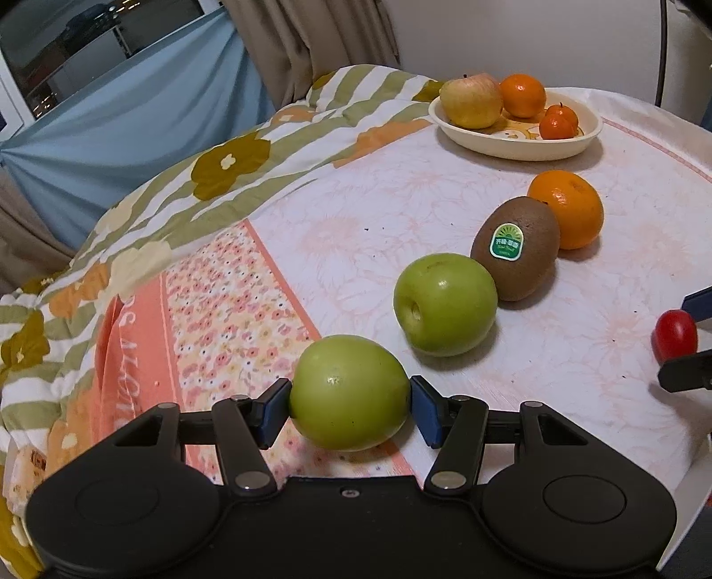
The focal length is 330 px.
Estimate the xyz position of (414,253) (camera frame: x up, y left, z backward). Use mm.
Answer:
(40, -45, -231)

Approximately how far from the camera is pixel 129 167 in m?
1.093

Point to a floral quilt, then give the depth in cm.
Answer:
(222, 169), 82.9 cm

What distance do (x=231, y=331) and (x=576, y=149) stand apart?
1.109 feet

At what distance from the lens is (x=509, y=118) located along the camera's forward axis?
319 mm

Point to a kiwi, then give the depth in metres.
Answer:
[516, 247], 0.161 metres

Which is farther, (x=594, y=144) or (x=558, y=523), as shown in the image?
(x=594, y=144)

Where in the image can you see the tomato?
(673, 340)

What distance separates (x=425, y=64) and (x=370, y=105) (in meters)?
0.644

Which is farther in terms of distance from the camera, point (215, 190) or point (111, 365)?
point (215, 190)

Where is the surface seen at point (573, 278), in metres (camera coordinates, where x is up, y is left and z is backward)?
(0.020, -0.144, -0.180)

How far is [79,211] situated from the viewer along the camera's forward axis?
1.048 metres

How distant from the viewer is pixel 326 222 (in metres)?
0.284

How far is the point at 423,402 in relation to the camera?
0.119 meters

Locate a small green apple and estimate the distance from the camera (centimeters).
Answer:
(349, 392), 12.3 centimeters

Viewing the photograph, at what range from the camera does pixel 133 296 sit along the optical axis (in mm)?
306

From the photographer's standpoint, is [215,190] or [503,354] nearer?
[503,354]

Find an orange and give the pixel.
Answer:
(568,209)

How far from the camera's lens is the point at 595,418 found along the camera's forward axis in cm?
12.8

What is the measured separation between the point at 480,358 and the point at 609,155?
29.2cm

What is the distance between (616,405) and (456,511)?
0.459 ft

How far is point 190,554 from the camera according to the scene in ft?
0.125
